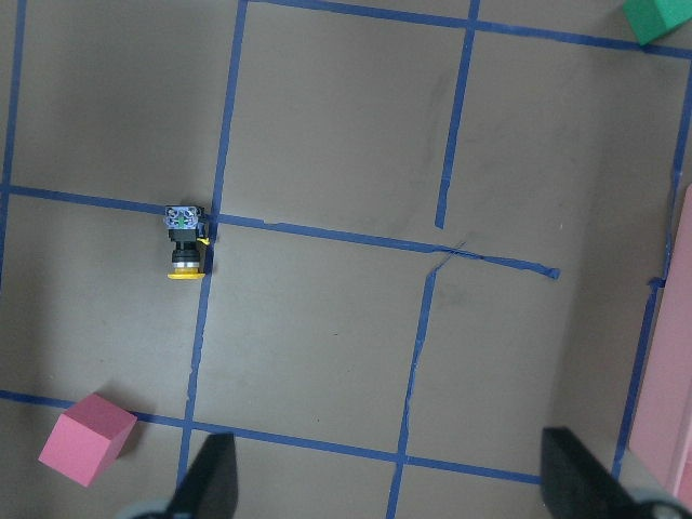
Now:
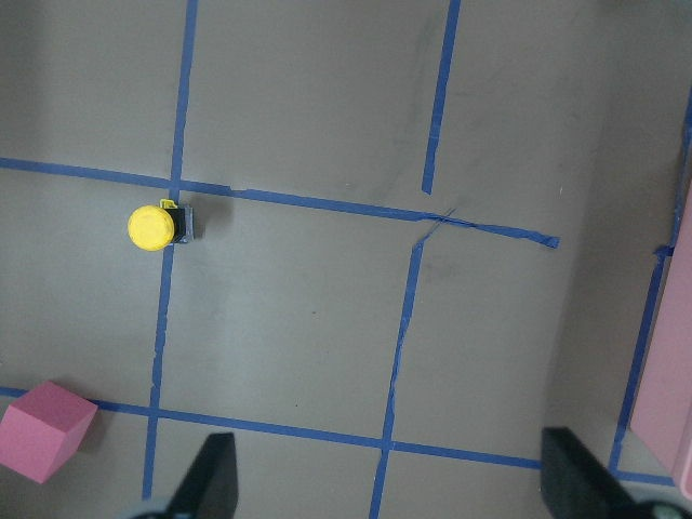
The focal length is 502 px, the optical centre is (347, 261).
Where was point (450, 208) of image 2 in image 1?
[460, 241]
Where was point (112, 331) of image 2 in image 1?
[154, 348]
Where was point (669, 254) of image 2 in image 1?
[662, 286]
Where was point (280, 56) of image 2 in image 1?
[310, 107]
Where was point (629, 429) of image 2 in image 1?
[628, 449]
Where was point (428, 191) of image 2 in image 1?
[441, 226]
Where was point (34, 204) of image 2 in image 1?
[89, 234]
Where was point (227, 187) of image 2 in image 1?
[261, 221]
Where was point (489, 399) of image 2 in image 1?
[496, 418]
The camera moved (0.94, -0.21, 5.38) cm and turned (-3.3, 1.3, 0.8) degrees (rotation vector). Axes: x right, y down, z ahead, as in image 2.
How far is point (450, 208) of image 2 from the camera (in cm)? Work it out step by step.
Same point in image 1: (460, 241)
Lens distortion: small
Without the rotation = (460, 241) rotated by (3.3, -1.3, -0.8) degrees = (448, 211)
Shift in y = 211 - 208 = 3 px, too small to triangulate
Depth ≈ 48.7 cm
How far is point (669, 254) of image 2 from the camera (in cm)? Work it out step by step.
Same point in image 1: (662, 286)
Lens distortion: small
Without the rotation = (662, 286) rotated by (3.3, -1.3, -0.8) degrees = (646, 253)
Shift in x = 646 - 669 = -23 px
Pixels from centre = 646 - 347 = 299 px
Depth = (focal length × move right - pixels from centre × move ahead) / shift = (502 × 0.94 - 299 × 5.38) / (-23) = (471.88 - 1608.62) / (-23) = -1136.74 / (-23) = 49.4 cm
